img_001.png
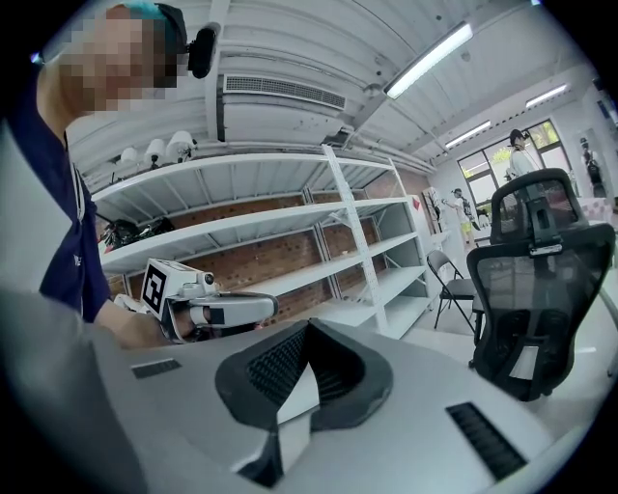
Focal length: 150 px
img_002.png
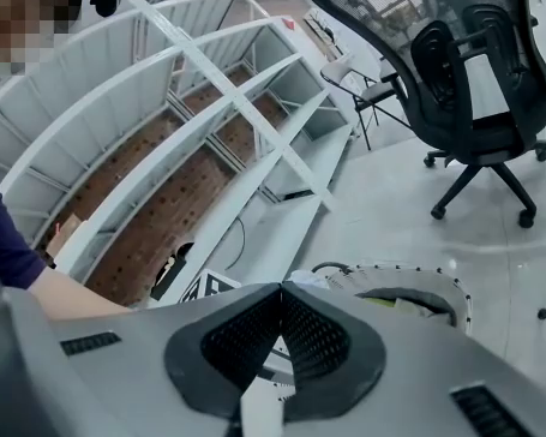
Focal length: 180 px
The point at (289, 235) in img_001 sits 1.50 meters from the camera.
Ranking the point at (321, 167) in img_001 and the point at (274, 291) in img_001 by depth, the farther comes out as the point at (321, 167) in img_001.
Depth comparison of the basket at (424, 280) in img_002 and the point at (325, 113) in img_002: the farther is the point at (325, 113) in img_002.
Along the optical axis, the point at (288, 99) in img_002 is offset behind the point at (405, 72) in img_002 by 1.40 meters.
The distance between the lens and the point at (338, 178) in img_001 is 1.07 meters.
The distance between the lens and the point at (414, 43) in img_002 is 0.25 meters.
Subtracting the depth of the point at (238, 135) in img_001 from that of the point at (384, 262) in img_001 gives 0.76 meters.
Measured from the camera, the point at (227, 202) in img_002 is 1.01 meters away.
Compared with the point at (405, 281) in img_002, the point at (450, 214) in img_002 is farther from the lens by 0.25 meters.
